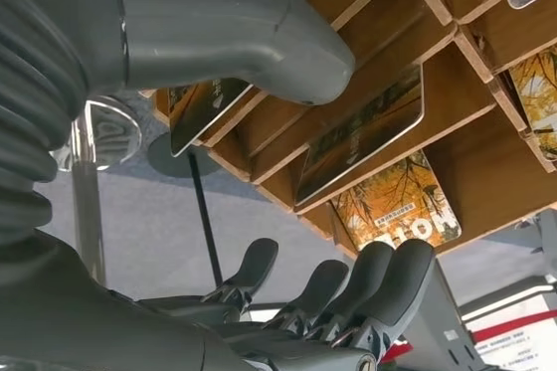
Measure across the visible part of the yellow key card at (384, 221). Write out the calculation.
Actual size ≈ 5.0 cm
Opposite edges: (351, 239), (443, 191)
Size in pixels = √((443 − 351)² + (239 − 191)²) = 104 px
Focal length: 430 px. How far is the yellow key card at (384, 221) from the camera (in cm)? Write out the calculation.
Distance from the camera = focal length × actual size / size in pixels = 430 × 5.0 / 104 = 20.7 cm
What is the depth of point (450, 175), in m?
0.196
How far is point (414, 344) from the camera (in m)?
1.273
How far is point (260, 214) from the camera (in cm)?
191.8
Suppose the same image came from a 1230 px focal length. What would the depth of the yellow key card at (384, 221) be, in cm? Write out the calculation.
Distance from the camera = focal length × actual size / size in pixels = 1230 × 5.0 / 104 = 59.1 cm
